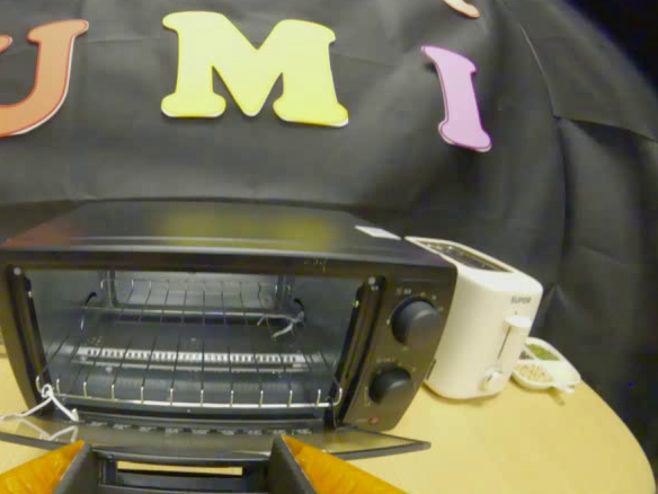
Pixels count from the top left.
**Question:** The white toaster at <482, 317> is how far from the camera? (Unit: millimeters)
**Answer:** Maybe 352 millimeters.

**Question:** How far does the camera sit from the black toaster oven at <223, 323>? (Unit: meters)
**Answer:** Estimated at 0.402 meters.

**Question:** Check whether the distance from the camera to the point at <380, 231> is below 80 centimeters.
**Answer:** Yes.

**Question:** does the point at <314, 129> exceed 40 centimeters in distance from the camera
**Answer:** Yes.

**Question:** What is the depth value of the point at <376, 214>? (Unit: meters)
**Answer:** The camera is 0.714 meters from the point at <376, 214>.

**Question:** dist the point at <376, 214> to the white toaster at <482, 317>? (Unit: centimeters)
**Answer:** Just about 39.7 centimeters.

